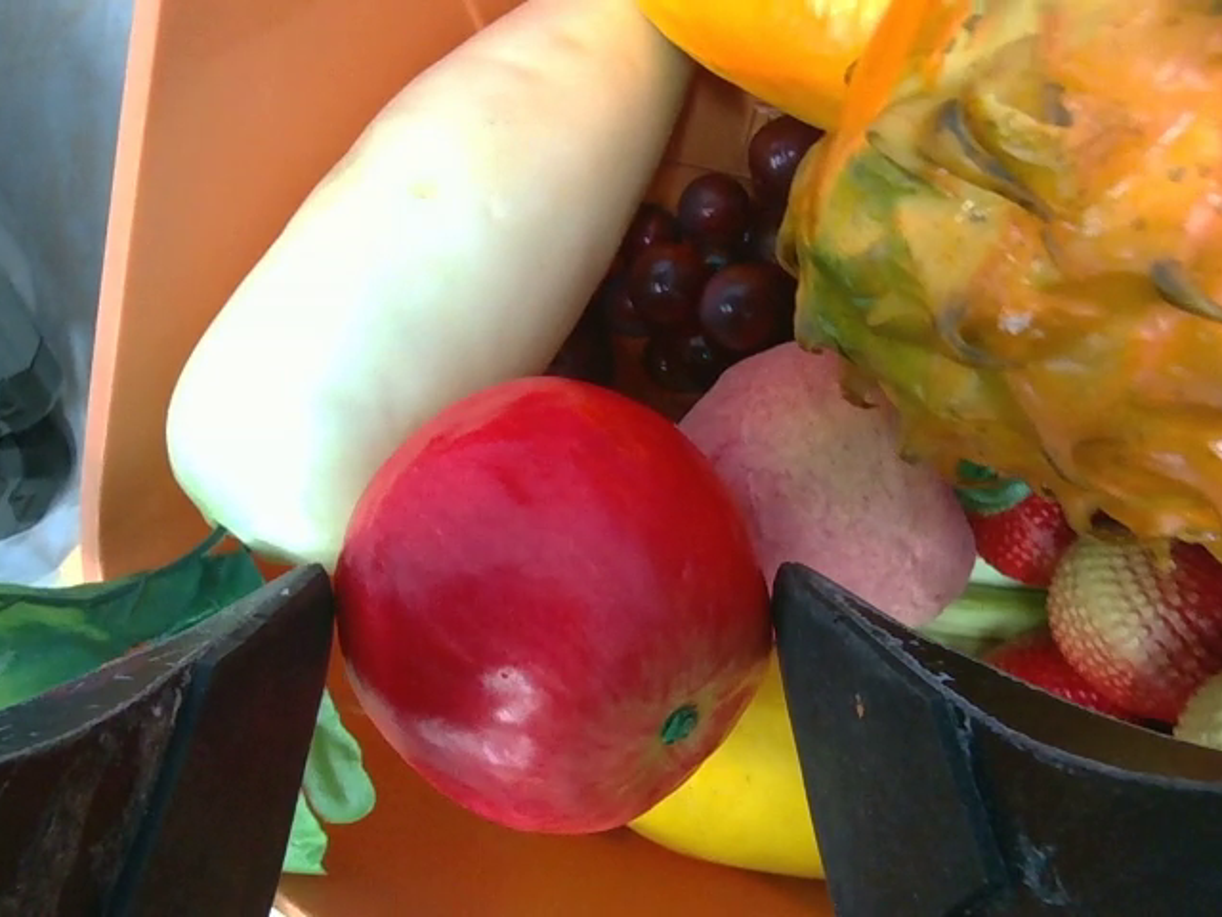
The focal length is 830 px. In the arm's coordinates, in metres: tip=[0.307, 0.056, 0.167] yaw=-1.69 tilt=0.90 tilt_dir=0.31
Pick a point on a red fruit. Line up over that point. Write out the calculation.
Red fruit: at (548, 581)
Where the gripper would land: (553, 578)
Offset right in the image ≈ 0.011 m
Offset up in the image ≈ 0.005 m
Image right, in the arm's axes = (cos(yaw), sin(yaw)) = (cos(-1.69), sin(-1.69)) = (-0.119, -0.993)
Image up, in the arm's axes = (-sin(yaw), cos(yaw)) = (0.993, -0.119)
Move = offset right × image right + offset up × image up = 0.011 × (-0.119, -0.993) + 0.005 × (0.993, -0.119) = (0.004, -0.012) m
New position = tip + move = (0.307, 0.056) + (0.004, -0.012) = (0.311, 0.044) m
Length of the move = √(0.004² + (-0.012)²) = 0.013 m
Already lined up (within 0.02 m)? 0.013 < 0.02, so yes
